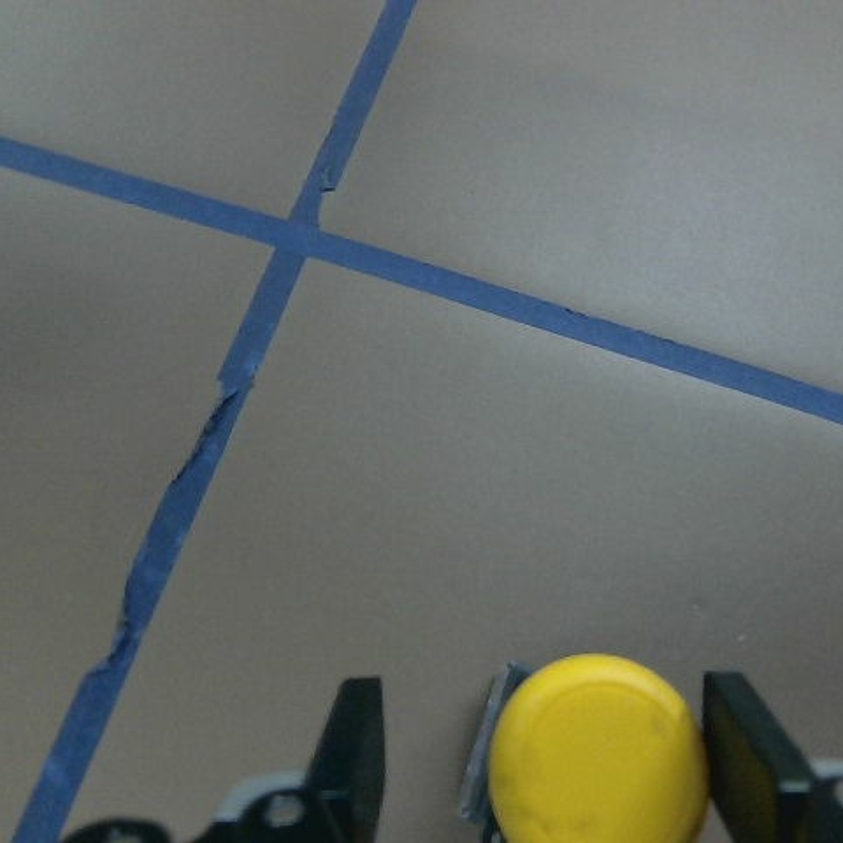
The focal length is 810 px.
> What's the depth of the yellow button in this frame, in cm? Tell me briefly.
Maybe 14.0cm.
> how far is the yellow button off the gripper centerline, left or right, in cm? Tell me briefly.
0.9cm right, approximately.
